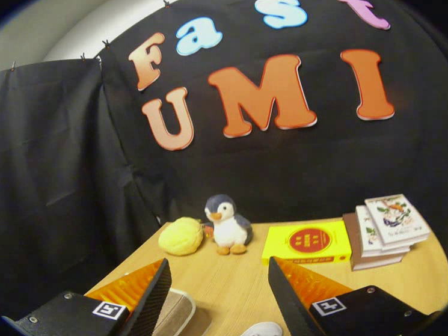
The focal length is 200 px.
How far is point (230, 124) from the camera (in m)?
0.77
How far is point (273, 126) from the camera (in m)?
0.70
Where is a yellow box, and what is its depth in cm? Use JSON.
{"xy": [307, 242], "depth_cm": 51.7}
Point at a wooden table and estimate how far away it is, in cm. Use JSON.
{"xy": [234, 293], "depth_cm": 44.3}
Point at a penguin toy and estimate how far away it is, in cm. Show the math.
Position in the image: (228, 225)
Edge pixels: (213, 229), (245, 218)
Span in the image = √((245 - 213)² + (229 - 218)²) = 34 px
Real span ≈ 11.4 cm
Distance = focal length × real span / span in the image = 200 × 11.4 / 34 = 67.1 cm
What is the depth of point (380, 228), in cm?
38.0
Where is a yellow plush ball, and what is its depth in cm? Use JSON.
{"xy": [181, 236], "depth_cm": 64.3}
